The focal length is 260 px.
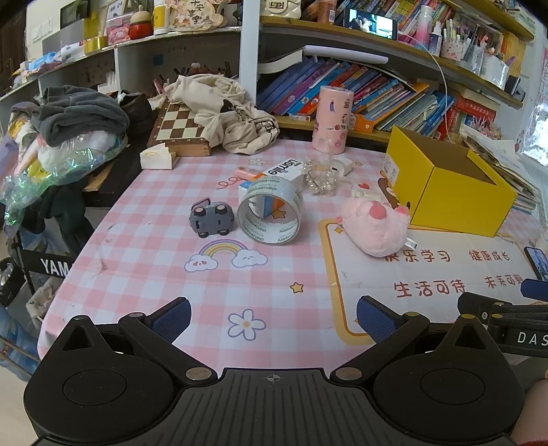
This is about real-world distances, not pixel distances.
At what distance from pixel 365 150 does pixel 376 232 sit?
0.438 m

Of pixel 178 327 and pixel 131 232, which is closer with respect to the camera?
pixel 178 327

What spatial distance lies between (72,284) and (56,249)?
0.713 m

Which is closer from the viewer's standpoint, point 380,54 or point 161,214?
point 161,214

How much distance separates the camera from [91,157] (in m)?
0.356

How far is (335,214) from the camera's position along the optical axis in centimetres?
41.4

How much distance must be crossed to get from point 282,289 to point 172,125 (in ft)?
1.519

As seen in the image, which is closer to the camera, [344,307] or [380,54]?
[344,307]

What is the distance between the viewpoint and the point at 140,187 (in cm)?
44.2

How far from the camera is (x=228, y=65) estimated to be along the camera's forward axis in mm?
674

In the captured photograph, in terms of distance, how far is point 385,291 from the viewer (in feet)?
0.987

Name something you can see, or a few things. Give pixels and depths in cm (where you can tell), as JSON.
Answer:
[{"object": "bead bracelet", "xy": [320, 178]}, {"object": "chessboard", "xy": [178, 127], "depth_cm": 51.8}, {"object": "pink plush toy", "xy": [375, 228], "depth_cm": 30.0}, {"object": "open yellow box", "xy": [445, 192], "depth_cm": 36.0}, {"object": "grey toy car", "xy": [212, 220], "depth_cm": 34.0}]

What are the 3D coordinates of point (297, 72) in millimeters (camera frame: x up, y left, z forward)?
(458, -61, 605)

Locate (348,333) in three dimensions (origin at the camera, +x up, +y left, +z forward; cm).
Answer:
(-10.4, -7.9, 25.7)

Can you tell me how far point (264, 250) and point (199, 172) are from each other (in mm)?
252

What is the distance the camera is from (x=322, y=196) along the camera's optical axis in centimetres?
45.0

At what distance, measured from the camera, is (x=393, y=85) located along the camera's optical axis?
1.978 feet

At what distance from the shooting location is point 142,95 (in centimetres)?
48.1
